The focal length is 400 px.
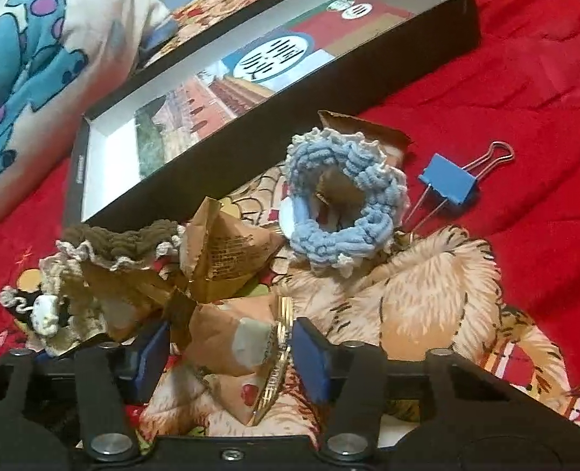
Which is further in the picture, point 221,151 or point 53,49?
point 53,49

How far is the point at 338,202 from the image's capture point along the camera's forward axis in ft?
0.605

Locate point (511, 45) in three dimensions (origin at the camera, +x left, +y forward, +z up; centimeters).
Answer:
(-15.9, 22.5, 12.8)

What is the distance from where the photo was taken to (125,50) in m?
0.458

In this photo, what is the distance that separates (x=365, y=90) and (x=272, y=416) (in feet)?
0.626

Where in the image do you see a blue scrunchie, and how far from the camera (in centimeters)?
(347,241), 16.1 centimeters

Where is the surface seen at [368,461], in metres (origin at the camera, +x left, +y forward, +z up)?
(-0.013, 0.055, -0.035)

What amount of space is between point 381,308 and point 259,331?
5.0 cm

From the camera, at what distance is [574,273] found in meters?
0.122

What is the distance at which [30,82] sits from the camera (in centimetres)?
36.1

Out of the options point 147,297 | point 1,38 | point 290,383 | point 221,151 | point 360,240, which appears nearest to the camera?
point 290,383

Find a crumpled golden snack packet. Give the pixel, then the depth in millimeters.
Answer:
[228,343], 131 millimeters

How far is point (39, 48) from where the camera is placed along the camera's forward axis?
1.154ft

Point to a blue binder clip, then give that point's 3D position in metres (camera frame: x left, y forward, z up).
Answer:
(452, 182), at (-0.072, 0.166, 0.023)

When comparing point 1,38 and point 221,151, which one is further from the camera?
point 1,38

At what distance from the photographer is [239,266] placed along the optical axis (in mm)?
179

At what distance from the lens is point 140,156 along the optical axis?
0.318 metres

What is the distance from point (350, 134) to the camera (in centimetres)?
17.8

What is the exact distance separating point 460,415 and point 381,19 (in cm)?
32.6

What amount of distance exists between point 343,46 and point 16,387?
316 millimetres
